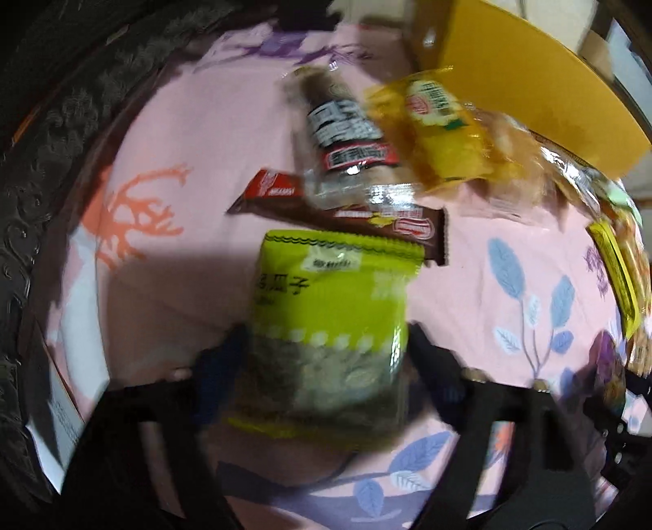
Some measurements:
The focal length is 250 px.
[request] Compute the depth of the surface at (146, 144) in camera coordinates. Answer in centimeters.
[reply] 15.9 centimeters
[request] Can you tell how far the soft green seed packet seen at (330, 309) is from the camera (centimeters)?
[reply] 10.4 centimeters
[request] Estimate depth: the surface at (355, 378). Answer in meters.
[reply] 0.095 meters
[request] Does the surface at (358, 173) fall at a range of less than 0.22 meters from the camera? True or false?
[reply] True
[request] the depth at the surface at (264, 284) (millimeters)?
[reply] 113 millimeters
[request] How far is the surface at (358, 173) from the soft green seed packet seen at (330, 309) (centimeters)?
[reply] 6.6 centimeters
